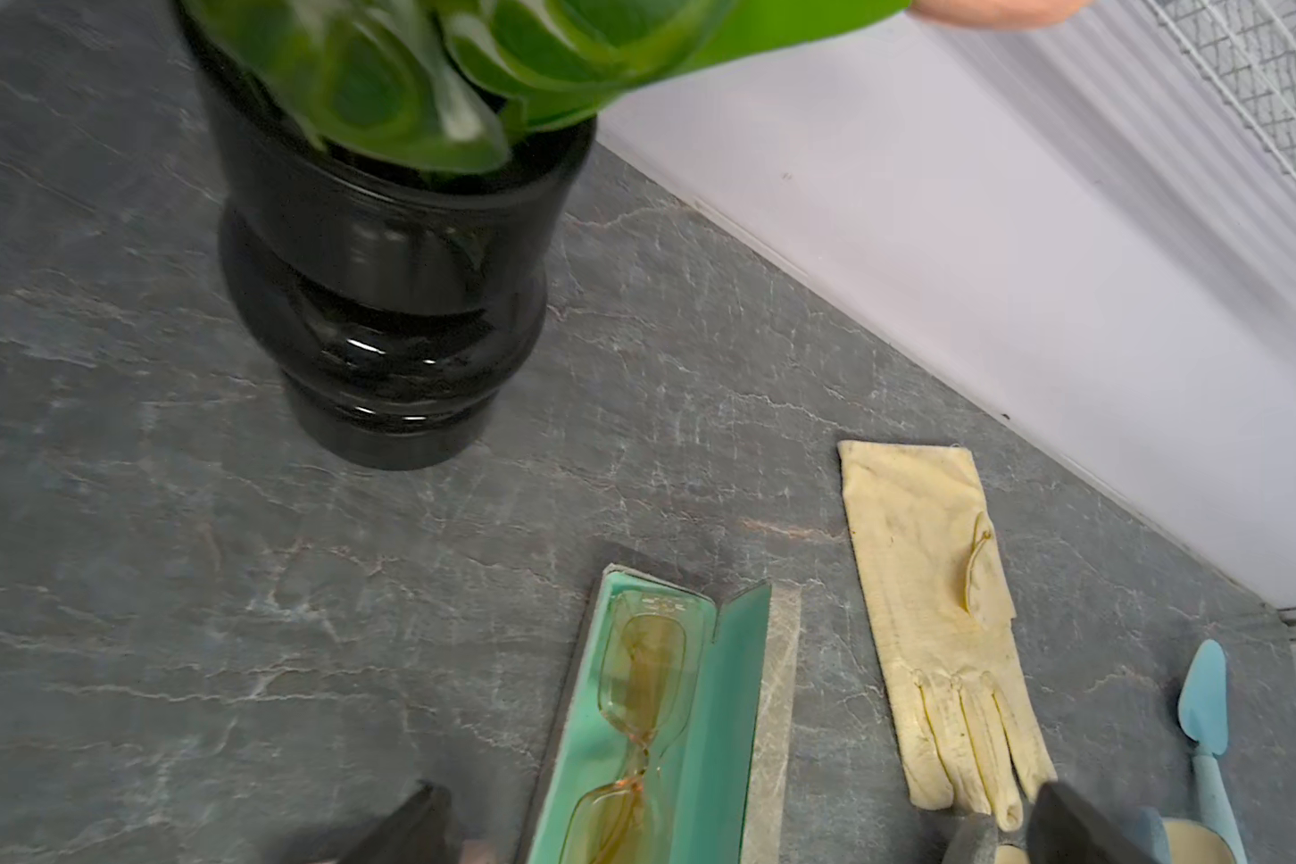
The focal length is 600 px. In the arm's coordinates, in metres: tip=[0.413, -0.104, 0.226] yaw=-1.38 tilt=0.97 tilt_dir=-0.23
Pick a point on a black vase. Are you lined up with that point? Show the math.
Black vase: at (386, 282)
Going straight down, the gripper lands at: (483, 769)
Gap right in the image ≈ -0.067 m
Gap up in the image ≈ 0.119 m
Image right, in the arm's axes = (cos(yaw), sin(yaw)) = (cos(-1.38), sin(-1.38)) = (0.190, -0.982)
Image up, in the arm's axes = (-sin(yaw), cos(yaw)) = (0.982, 0.190)
Move = gap right · image right + gap up · image up = -0.067 · (0.190, -0.982) + 0.119 · (0.982, 0.190) = (0.104, 0.088) m
Goal = tip + move = (0.413, -0.104) + (0.104, 0.088) = (0.517, -0.016) m
Length of the move = √(0.104² + 0.088²) = 0.136 m
Lined up (within 0.02 m)? 0.136 ≥ 0.02, so no
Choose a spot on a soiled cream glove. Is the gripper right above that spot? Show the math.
Soiled cream glove: at (933, 580)
Going straight down, the gripper lands at: (483, 769)
Gap right in the image ≈ 0.285 m
Gap up in the image ≈ 0.108 m
Image right, in the arm's axes = (cos(yaw), sin(yaw)) = (cos(-1.38), sin(-1.38)) = (0.190, -0.982)
Image up, in the arm's axes = (-sin(yaw), cos(yaw)) = (0.982, 0.190)
Move = gap right · image right + gap up · image up = 0.285 · (0.190, -0.982) + 0.108 · (0.982, 0.190) = (0.160, -0.259) m
Goal = tip + move = (0.413, -0.104) + (0.160, -0.259) = (0.573, -0.363) m
Length of the move = √(0.160² + (-0.259)²) = 0.304 m
Lined up (within 0.02 m)? 0.304 ≥ 0.02, so no
